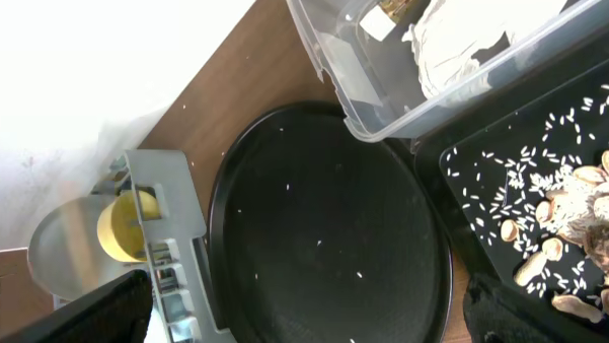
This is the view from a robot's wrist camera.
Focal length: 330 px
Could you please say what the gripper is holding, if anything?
Nothing, as far as can be seen.

Tell me the distance from the viewpoint to the spot at pixel (x=400, y=1).
That's 30.8 centimetres.

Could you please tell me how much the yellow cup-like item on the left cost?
I'm sorry, but the photo can't tell me its price.

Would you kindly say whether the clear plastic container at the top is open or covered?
Open at the top.

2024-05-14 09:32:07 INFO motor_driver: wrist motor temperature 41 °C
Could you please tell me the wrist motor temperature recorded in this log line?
The recorded wrist motor temperature is 41 °C.

Is the spot at (x=444, y=150) set back farther from the camera than the spot at (x=201, y=311)? (yes/no)
no

Does the spot at (x=240, y=249) or the spot at pixel (x=471, y=37) sit farther from the camera?
The spot at (x=240, y=249) is deeper.

